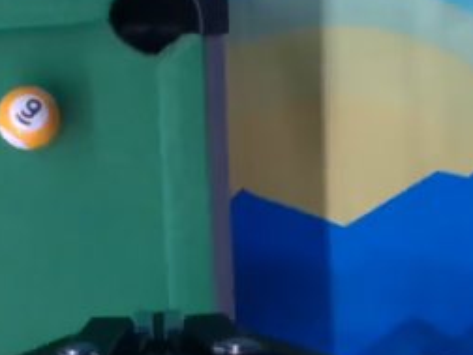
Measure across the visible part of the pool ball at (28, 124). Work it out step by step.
Physical size ≈ 2.5 cm
Endpoints: (28, 87), (28, 149)
Size in pixels = 149 - 87 = 62 px
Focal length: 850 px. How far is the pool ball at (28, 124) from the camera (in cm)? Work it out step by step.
Depth = focal length × physical size / size in pixels = 850 × 2.5 / 62 = 34.3 cm
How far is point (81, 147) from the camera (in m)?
0.363
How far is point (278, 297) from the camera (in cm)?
44.4
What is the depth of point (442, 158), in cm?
44.0
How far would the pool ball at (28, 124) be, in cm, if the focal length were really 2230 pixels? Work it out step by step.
Depth = focal length × physical size / size in pixels = 2230 × 2.5 / 62 = 89.9 cm
